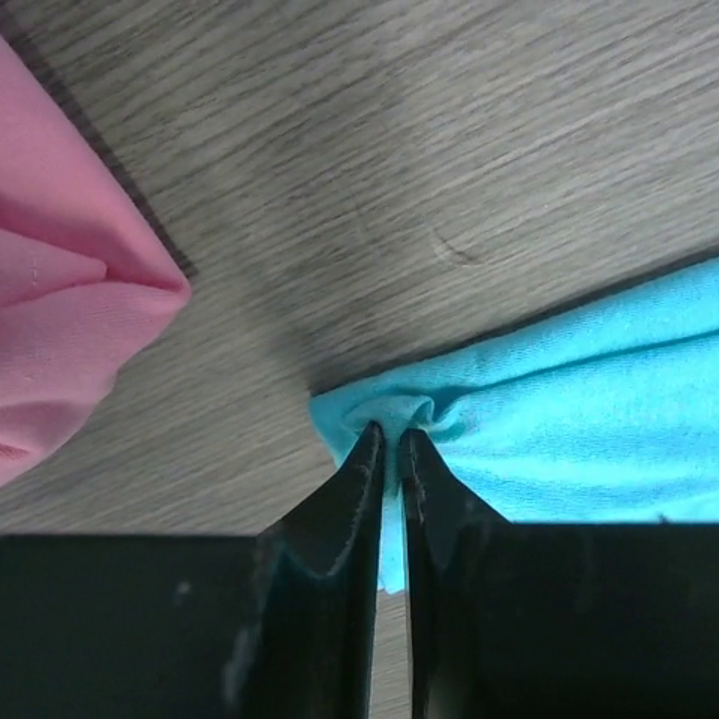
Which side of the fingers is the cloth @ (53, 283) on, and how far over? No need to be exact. With respect to the gripper tips, the lateral displacement of the cloth @ (53, 283) is 7 centimeters left.
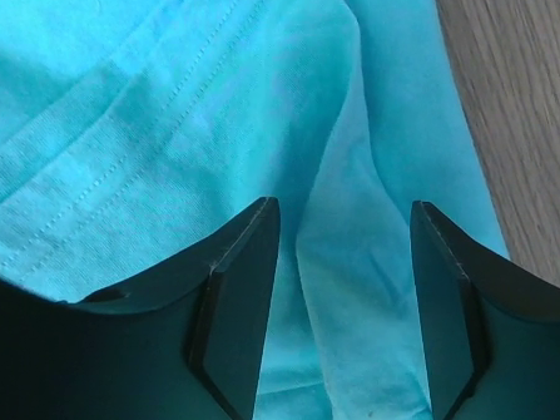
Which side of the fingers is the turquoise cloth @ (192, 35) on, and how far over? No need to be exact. With respect to the gripper tips, the lateral displacement of the turquoise cloth is 4 centimeters left.
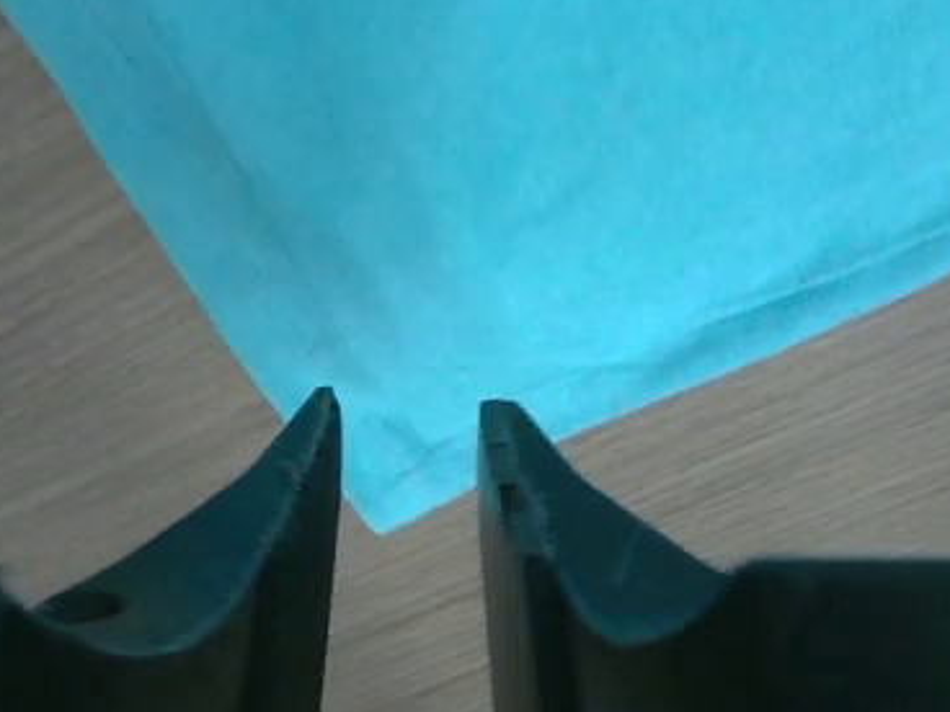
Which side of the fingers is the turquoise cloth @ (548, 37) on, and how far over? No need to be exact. With respect to the gripper tips, the lateral displacement of the turquoise cloth is 2 centimeters right.
